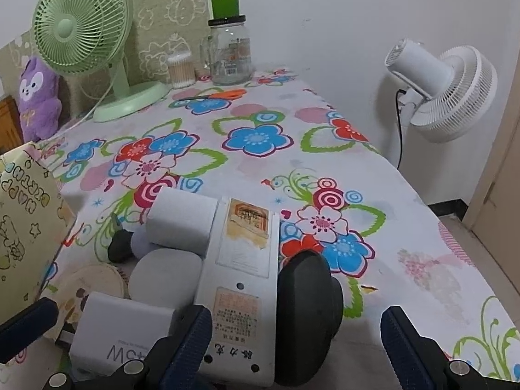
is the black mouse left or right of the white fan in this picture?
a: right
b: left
b
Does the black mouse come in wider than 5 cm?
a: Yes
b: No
b
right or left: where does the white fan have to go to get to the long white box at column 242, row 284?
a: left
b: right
a
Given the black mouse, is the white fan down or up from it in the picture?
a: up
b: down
a
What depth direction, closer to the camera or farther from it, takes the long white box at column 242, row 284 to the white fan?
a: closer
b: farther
b
